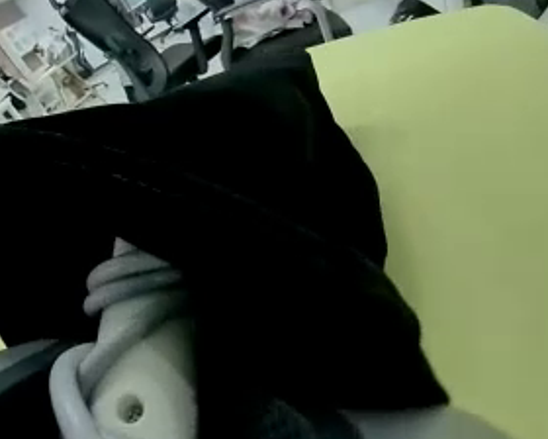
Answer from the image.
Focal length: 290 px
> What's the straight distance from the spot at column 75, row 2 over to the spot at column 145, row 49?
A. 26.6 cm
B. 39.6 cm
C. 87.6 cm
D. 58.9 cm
B.
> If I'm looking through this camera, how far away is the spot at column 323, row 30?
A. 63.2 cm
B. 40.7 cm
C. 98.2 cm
C.
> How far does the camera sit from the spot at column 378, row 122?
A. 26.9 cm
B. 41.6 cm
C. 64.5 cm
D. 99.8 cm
A.
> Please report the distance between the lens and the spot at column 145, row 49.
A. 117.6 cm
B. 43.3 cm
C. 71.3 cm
A.
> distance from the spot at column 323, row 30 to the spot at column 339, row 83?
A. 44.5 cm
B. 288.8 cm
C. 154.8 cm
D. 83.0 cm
D.
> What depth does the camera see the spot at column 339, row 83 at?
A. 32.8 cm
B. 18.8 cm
A.
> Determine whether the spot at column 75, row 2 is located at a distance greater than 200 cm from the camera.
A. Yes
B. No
B.
